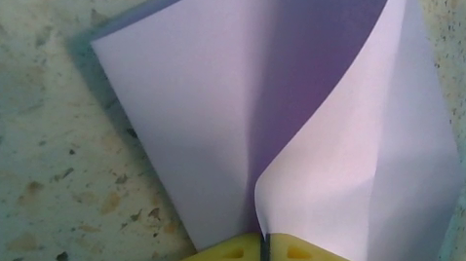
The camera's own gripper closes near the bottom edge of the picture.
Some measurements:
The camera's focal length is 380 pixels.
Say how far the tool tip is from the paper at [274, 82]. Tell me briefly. roughly 42 millimetres
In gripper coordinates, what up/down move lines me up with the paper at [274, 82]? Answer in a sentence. You'd move 39 millimetres up.
